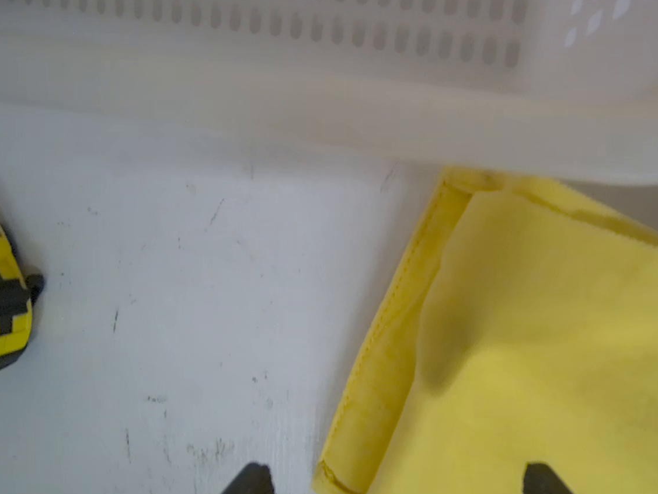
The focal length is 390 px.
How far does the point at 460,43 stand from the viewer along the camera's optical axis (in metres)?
0.17

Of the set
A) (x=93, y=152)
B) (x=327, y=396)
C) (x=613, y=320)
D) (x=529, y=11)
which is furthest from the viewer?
(x=93, y=152)

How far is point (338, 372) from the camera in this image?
7.83 inches

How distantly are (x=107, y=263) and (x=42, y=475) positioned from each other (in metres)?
0.13

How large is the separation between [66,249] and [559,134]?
24.5 cm

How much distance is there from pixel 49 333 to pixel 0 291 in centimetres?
3.3

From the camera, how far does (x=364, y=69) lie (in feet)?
0.59

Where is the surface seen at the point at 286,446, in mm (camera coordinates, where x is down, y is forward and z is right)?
(99, 212, -21)

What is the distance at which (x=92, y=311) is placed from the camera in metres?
0.23

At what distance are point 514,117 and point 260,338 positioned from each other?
16.9cm

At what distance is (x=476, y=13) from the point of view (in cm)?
16.3

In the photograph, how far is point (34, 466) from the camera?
261 mm

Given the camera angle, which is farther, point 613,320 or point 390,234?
point 390,234

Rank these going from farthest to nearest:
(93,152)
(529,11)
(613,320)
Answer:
1. (93,152)
2. (529,11)
3. (613,320)

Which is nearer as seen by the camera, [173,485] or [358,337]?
[358,337]

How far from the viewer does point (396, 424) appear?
0.583ft

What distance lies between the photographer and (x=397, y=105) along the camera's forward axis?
7.8 centimetres

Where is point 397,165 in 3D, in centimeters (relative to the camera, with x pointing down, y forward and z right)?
(-3.5, 18.0, 3.3)

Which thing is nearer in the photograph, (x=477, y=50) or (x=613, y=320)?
(x=613, y=320)

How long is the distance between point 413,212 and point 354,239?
3.1cm

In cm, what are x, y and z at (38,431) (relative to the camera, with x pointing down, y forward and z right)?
(10.0, 25.7, -16.4)

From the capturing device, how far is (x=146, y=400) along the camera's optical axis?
0.766 feet

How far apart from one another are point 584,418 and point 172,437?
0.21 meters
